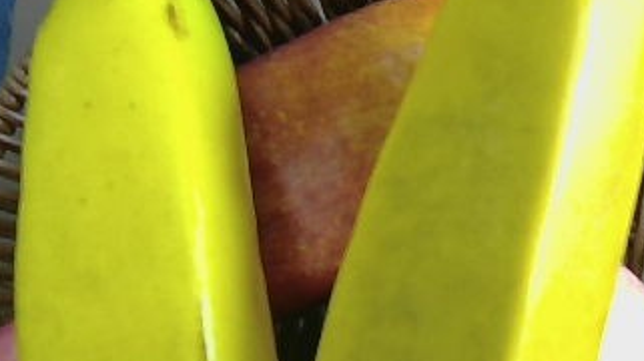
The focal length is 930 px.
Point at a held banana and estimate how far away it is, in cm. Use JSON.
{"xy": [478, 289], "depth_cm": 13.0}
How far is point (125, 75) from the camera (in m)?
0.159
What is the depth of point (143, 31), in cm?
16.3
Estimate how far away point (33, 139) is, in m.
0.163
